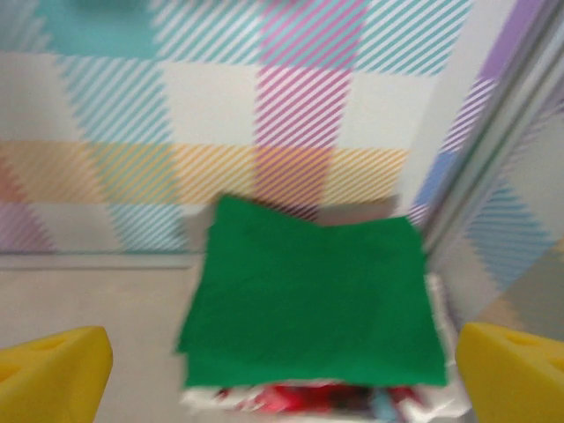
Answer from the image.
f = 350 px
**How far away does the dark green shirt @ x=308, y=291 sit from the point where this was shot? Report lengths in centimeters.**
35.0 centimeters

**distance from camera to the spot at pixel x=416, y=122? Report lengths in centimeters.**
37.2 centimeters

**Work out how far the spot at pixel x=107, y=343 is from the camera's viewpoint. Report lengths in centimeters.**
9.3 centimeters

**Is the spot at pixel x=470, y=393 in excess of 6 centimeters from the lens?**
yes

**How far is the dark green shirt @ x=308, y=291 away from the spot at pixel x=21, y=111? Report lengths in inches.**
12.8 inches

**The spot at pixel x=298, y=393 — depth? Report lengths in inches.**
12.7 inches

